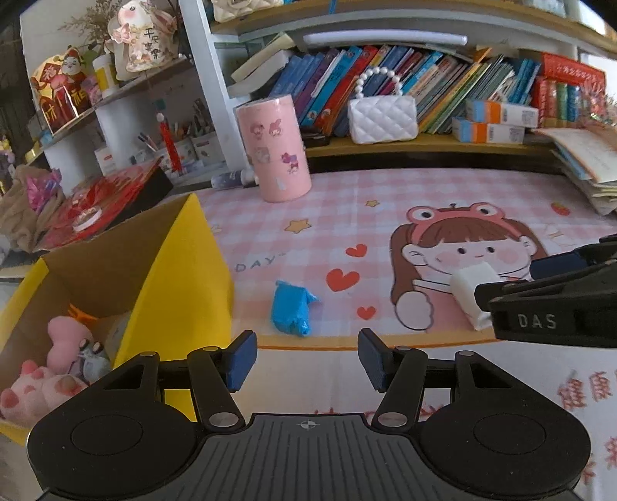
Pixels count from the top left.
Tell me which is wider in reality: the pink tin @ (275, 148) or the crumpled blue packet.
pink tin
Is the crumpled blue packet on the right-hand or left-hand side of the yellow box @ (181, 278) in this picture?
right
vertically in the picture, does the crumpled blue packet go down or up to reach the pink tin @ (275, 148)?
up
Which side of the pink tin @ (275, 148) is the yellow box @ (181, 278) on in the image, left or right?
left
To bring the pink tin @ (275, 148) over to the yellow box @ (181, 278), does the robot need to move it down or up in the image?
down
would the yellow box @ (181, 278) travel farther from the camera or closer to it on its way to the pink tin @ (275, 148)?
farther
